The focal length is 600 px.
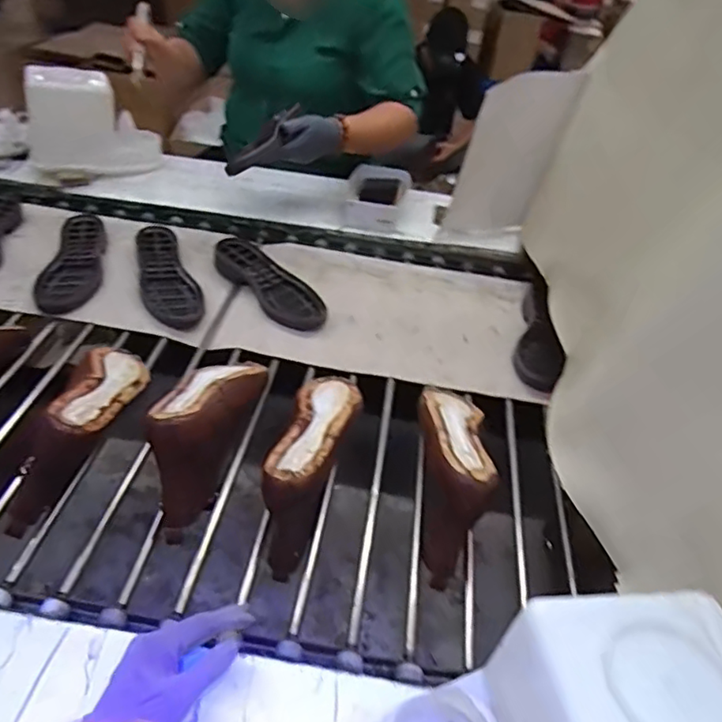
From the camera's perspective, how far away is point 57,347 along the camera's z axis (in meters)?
0.864

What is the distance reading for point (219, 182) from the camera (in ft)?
4.068

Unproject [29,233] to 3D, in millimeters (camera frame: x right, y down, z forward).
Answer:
(-620, -238, 1103)

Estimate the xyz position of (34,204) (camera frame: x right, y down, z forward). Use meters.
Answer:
(-0.634, -0.302, 1.146)

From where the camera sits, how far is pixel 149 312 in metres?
0.947

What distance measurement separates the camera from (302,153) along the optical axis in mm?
1147

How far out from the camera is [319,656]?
565mm

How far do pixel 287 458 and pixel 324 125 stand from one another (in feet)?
2.337

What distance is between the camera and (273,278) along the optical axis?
3.405 ft

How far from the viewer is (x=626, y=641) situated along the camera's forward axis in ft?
1.344

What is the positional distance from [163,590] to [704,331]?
71.7 cm

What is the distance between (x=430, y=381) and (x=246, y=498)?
324mm

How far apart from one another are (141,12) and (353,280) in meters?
0.624

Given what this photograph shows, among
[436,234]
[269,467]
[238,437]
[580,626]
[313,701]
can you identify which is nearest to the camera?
[580,626]

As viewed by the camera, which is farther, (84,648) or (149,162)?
(149,162)

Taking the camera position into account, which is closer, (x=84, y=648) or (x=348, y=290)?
(x=84, y=648)

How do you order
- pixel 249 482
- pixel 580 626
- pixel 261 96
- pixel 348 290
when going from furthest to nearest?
pixel 261 96, pixel 348 290, pixel 249 482, pixel 580 626

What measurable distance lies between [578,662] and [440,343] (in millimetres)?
613

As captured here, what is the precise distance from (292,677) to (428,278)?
777 mm

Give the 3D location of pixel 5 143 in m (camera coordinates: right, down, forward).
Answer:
(-0.754, -0.461, 1.253)

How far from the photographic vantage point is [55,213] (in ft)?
3.780

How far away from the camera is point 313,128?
1109 millimetres

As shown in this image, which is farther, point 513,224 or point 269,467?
point 513,224
